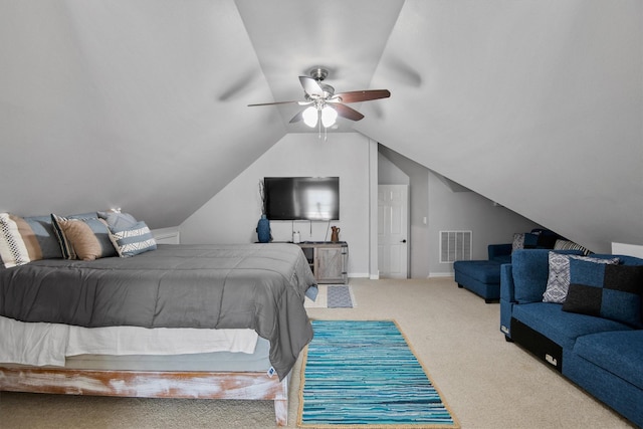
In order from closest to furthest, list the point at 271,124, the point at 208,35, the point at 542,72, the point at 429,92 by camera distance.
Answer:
1. the point at 542,72
2. the point at 208,35
3. the point at 429,92
4. the point at 271,124

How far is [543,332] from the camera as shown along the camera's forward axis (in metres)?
2.63

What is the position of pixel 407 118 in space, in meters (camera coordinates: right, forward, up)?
(1.00, 3.88, 1.12)

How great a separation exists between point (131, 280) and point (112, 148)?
1348 millimetres

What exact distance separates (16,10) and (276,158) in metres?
4.42

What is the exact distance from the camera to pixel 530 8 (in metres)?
1.72

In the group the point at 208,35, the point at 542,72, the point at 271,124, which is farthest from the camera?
the point at 271,124

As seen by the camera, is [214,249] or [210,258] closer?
[210,258]

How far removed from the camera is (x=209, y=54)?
8.61 feet

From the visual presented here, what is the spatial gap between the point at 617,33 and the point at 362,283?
451 cm

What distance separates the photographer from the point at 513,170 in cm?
322

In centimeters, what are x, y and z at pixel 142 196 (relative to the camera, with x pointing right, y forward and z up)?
(-213, 399, 22)

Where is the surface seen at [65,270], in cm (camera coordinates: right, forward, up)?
(-170, 223, -37)

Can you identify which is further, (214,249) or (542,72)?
(214,249)

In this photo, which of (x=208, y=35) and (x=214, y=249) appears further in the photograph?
(x=214, y=249)

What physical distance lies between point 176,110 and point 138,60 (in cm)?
74

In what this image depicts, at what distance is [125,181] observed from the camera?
11.3ft

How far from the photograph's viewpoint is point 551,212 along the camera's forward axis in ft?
11.4

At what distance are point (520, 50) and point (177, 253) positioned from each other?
306cm

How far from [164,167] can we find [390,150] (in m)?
4.03

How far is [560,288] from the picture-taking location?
2879 millimetres

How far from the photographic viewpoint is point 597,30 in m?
1.57

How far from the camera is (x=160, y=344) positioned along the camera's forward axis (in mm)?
2084
